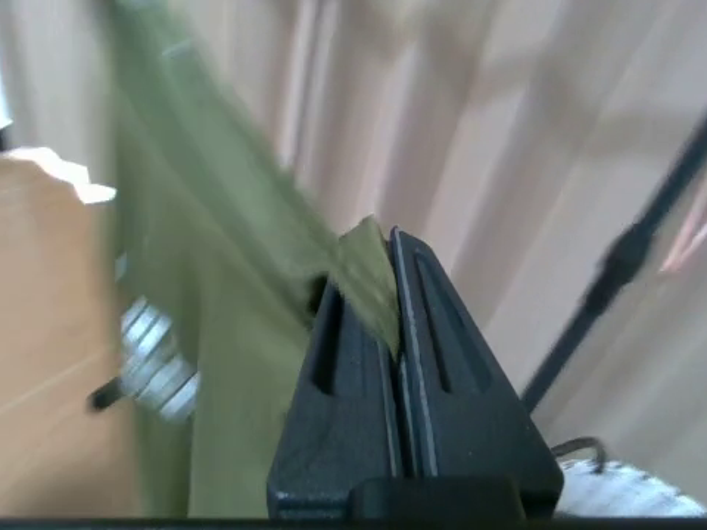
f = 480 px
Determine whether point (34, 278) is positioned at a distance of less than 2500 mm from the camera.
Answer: yes
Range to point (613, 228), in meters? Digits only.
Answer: 0.723
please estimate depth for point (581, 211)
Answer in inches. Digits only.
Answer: 28.8
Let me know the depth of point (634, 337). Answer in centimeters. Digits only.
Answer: 82.2
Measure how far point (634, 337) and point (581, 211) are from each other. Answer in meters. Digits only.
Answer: 0.261
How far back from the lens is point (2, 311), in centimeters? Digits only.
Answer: 110.0
